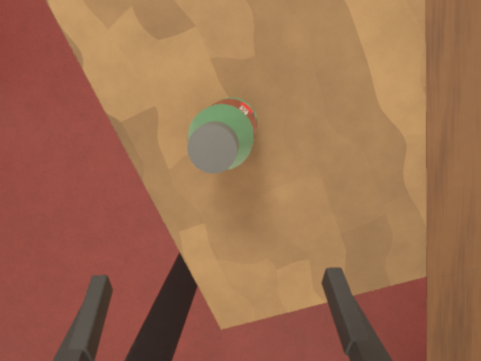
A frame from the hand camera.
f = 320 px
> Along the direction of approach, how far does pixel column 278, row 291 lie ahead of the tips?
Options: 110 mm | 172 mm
110 mm
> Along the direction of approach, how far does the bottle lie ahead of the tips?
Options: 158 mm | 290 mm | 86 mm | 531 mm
86 mm
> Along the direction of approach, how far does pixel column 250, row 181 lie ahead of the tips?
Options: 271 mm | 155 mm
155 mm
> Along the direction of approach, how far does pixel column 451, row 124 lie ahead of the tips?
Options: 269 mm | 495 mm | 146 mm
146 mm
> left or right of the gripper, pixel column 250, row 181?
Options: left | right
right
